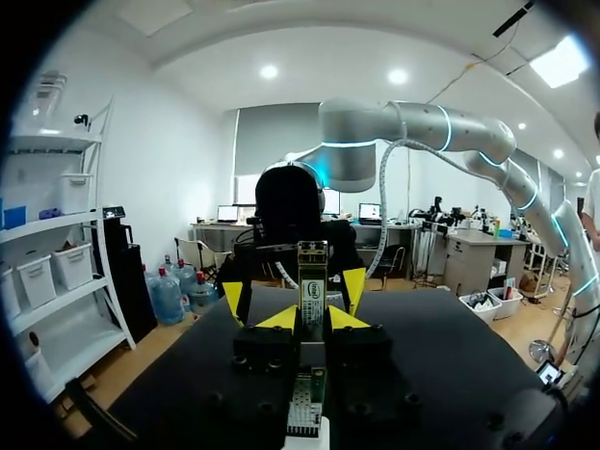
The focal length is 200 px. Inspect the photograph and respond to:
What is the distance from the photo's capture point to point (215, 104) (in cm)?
256.3

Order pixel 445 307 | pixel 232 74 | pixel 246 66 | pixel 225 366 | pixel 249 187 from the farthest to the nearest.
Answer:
pixel 249 187 > pixel 232 74 > pixel 246 66 > pixel 445 307 > pixel 225 366

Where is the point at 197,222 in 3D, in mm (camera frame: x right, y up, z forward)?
(-1406, 47, 2541)

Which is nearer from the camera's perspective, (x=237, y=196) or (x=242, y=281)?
(x=242, y=281)

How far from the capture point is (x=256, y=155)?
2.982 m

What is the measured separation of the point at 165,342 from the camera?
1.092 metres

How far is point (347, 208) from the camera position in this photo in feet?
9.261

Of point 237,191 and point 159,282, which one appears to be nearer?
point 159,282

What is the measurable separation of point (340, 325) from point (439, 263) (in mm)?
2268

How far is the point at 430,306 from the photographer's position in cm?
42.5

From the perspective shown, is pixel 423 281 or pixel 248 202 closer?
pixel 423 281

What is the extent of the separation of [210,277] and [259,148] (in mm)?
2021

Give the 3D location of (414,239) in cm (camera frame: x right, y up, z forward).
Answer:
(145.3, -17.7, 227.9)

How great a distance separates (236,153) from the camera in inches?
119.83

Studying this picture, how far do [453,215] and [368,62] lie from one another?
6.074ft

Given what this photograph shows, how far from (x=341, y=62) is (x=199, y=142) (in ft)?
6.895

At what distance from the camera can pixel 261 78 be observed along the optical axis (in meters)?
2.001

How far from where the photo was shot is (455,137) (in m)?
0.277

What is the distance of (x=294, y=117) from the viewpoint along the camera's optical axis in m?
2.804

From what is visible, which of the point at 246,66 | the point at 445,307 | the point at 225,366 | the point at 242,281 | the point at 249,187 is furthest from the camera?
the point at 249,187

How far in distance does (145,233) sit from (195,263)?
62.8cm

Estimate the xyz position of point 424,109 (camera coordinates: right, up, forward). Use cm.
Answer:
(22.0, 21.2, 27.1)

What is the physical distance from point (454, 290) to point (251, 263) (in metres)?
2.059
